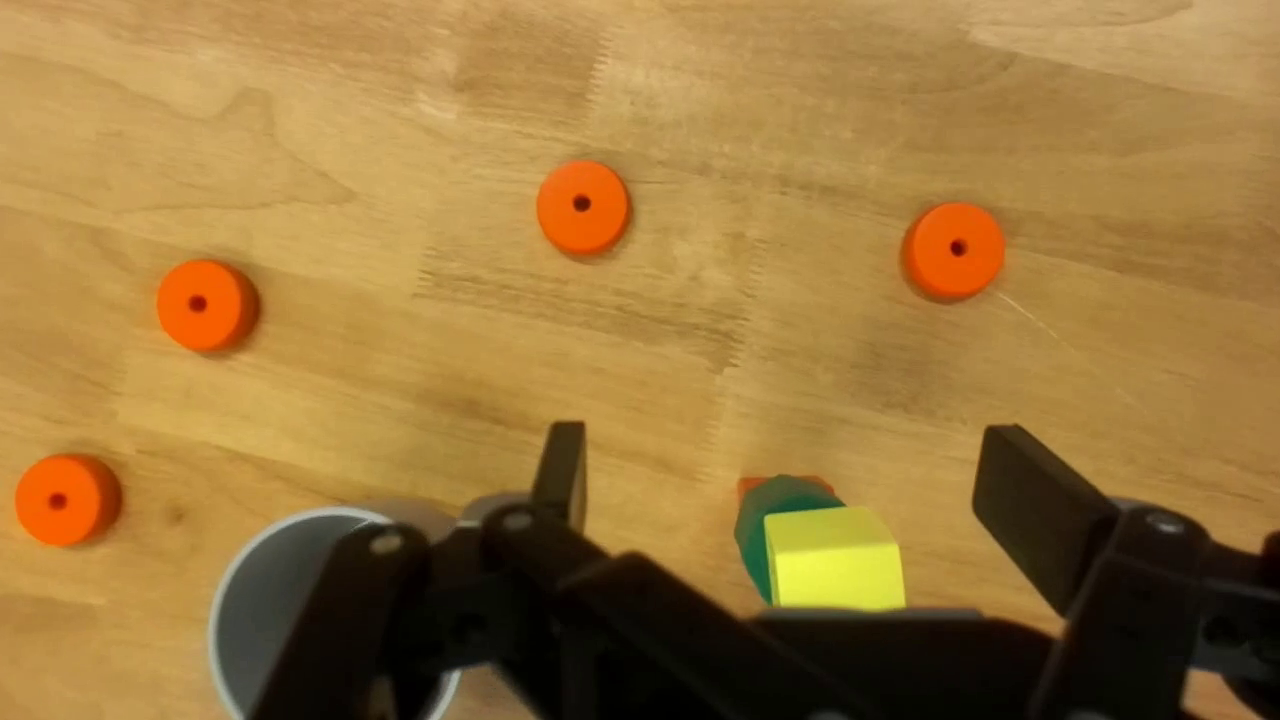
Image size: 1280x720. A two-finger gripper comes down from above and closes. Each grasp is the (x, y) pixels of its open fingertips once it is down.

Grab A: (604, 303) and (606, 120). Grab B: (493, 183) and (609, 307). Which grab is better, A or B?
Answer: A

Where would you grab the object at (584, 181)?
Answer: [[521, 245], [649, 179]]

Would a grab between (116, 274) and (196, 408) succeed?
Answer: No

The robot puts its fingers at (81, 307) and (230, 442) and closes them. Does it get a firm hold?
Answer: No

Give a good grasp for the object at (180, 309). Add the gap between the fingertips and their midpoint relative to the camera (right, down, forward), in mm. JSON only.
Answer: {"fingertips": [[204, 377], [223, 238]], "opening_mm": 57, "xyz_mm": [-176, -23, 300]}

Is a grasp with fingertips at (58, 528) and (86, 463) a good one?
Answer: No

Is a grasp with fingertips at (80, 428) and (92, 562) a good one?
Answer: Yes

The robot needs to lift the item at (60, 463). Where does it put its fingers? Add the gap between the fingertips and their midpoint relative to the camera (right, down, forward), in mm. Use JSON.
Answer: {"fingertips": [[60, 427], [89, 566]], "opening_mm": 58, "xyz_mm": [-233, 55, 301]}

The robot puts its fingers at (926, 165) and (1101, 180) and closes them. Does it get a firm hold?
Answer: No

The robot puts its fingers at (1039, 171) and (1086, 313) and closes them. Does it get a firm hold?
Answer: No

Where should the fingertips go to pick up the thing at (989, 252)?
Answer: [[919, 187], [975, 324]]

